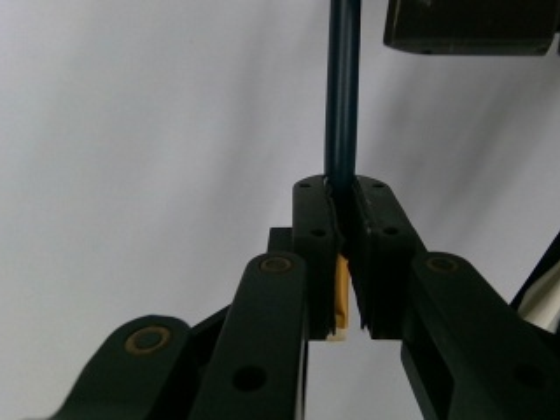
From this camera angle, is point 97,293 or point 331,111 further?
point 97,293

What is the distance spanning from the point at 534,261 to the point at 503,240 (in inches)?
0.88

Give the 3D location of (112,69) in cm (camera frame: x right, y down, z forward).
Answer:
(-6.3, -5.4, 15.0)

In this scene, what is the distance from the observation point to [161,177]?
0.161 m

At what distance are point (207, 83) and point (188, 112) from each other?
0.014 meters

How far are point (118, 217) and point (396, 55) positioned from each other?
0.133m

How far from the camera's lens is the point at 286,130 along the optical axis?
0.158 metres

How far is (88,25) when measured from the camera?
0.146m

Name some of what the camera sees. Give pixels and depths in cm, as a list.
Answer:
- rod [342, 105]: 8.6 cm

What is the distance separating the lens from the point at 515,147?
16.3cm

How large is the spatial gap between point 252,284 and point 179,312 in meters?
0.120

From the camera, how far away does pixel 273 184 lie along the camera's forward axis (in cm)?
16.4

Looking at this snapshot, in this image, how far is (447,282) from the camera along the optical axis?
0.218 ft

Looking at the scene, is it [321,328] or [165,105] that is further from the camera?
[165,105]

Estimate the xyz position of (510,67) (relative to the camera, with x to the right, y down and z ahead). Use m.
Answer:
(0.099, -0.061, 0.154)

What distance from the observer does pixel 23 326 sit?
0.577 feet

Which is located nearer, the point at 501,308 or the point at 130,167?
the point at 501,308

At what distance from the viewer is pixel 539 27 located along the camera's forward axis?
0.254 ft
